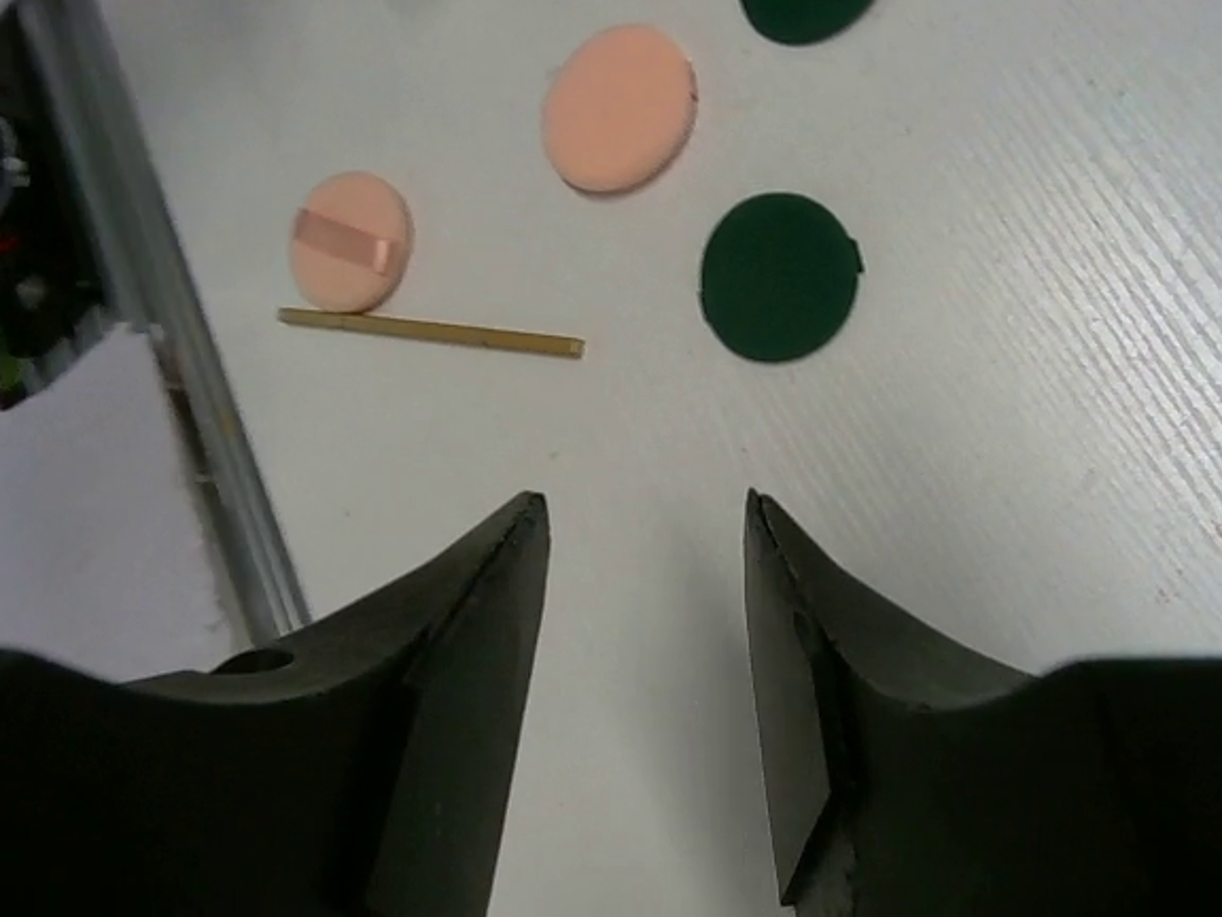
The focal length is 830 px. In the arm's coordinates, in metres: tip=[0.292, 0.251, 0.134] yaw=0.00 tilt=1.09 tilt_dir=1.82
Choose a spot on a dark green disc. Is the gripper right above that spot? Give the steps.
Dark green disc: pixel (779, 260)
Spot straight below the gripper: (818, 525)
Gap right in the picture ≈ -0.010 m
Gap up in the picture ≈ 0.083 m
Picture right, in the arm's axes = (cos(yaw), sin(yaw)) = (cos(0.00), sin(0.00)) = (1.000, 0.000)
Picture up, in the arm's axes = (-sin(yaw), cos(yaw)) = (0.000, 1.000)
Move = gap right × picture right + gap up × picture up = -0.010 × (1.000, 0.000) + 0.083 × (0.000, 1.000) = (-0.010, 0.083) m
Goal = tip + move = (0.292, 0.251) + (-0.010, 0.083) = (0.282, 0.334) m
Distance to move = √((-0.010)² + 0.083²) = 0.084 m
Lined up (within 0.02 m)? 0.084 ≥ 0.02, so no
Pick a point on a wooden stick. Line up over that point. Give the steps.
Wooden stick: pixel (300, 317)
Spot straight below the gripper: (818, 525)
Gap right in the picture ≈ -0.226 m
Gap up in the picture ≈ 0.088 m
Picture right, in the arm's axes = (cos(yaw), sin(yaw)) = (cos(0.00), sin(0.00)) = (1.000, 0.000)
Picture up, in the arm's axes = (-sin(yaw), cos(yaw)) = (0.000, 1.000)
Move = gap right × picture right + gap up × picture up = -0.226 × (1.000, 0.000) + 0.088 × (0.000, 1.000) = (-0.226, 0.088) m
Goal = tip + move = (0.292, 0.251) + (-0.226, 0.088) = (0.066, 0.339) m
Distance to move = √((-0.226)² + 0.088²) = 0.243 m
Already lined up (within 0.02 m)? 0.243 ≥ 0.02, so no
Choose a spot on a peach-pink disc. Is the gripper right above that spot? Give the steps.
Peach-pink disc: pixel (620, 109)
Spot straight below the gripper: (818, 525)
Gap right in the picture ≈ -0.066 m
Gap up in the picture ≈ 0.145 m
Picture right, in the arm's axes = (cos(yaw), sin(yaw)) = (cos(0.00), sin(0.00)) = (1.000, 0.000)
Picture up, in the arm's axes = (-sin(yaw), cos(yaw)) = (0.000, 1.000)
Move = gap right × picture right + gap up × picture up = -0.066 × (1.000, 0.000) + 0.145 × (0.000, 1.000) = (-0.066, 0.145) m
Goal = tip + move = (0.292, 0.251) + (-0.066, 0.145) = (0.226, 0.396) m
Distance to move = √((-0.066)² + 0.145²) = 0.159 m
Lined up (within 0.02 m)? 0.159 ≥ 0.02, so no
